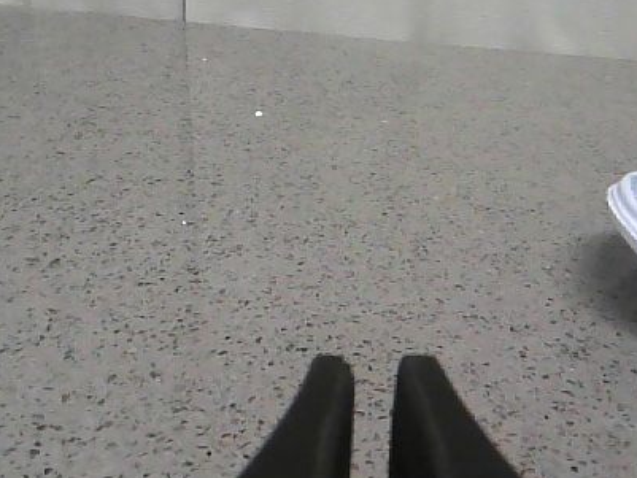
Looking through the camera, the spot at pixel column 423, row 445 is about 8.8 cm away.
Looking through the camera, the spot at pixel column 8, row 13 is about 60.0 cm away.
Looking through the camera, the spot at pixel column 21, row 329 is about 26.2 cm away.
